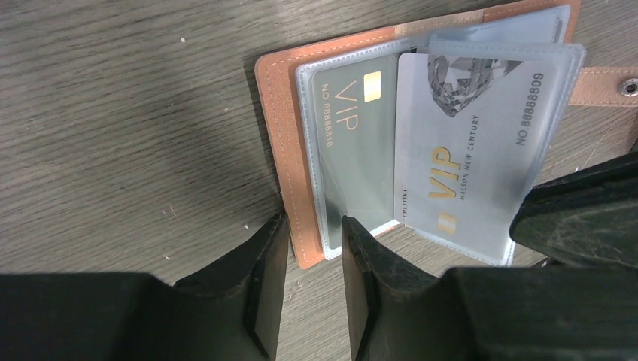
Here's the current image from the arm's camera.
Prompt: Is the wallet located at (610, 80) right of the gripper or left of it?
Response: right

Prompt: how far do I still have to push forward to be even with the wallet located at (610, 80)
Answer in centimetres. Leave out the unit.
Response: 5.9

